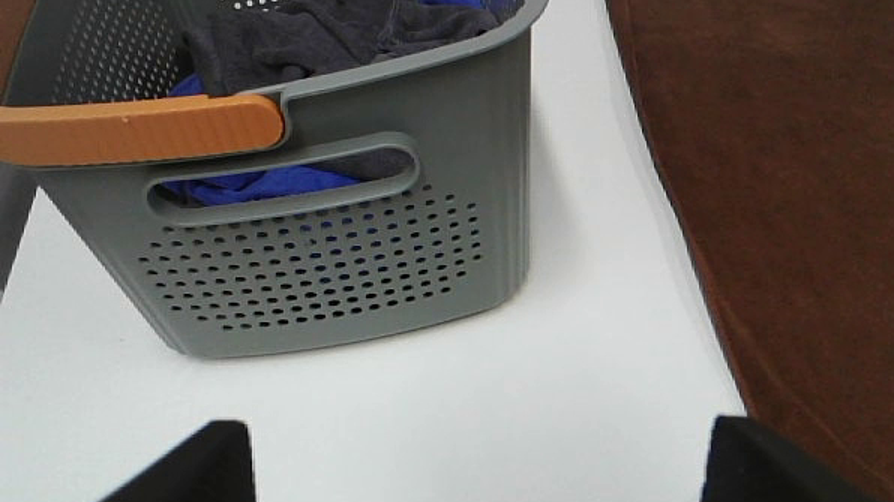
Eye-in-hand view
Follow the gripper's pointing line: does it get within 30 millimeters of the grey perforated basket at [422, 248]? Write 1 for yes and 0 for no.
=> 0
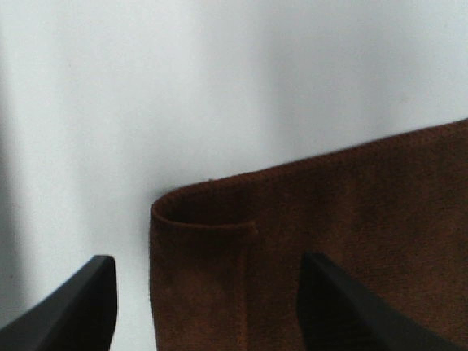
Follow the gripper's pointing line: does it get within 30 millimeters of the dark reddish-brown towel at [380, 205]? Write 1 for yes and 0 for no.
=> 0
